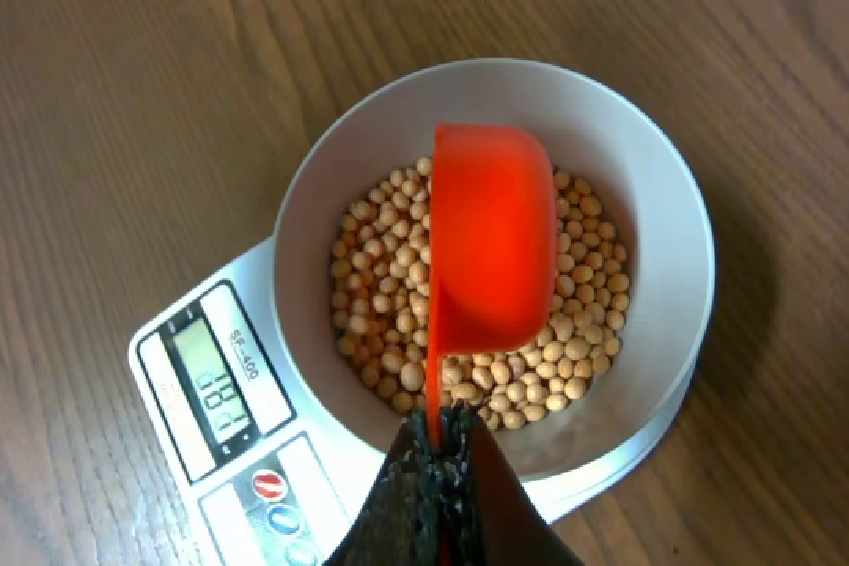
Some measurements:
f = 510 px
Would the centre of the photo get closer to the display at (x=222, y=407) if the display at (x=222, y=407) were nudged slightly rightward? Yes.
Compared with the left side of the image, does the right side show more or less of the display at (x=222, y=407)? Less.
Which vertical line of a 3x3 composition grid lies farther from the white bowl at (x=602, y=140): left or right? Left.
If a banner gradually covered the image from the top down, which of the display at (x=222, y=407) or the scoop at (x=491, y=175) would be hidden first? The scoop.
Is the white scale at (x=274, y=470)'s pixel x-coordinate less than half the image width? Yes.
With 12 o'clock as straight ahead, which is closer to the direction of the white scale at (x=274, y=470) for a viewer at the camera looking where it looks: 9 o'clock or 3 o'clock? 9 o'clock.
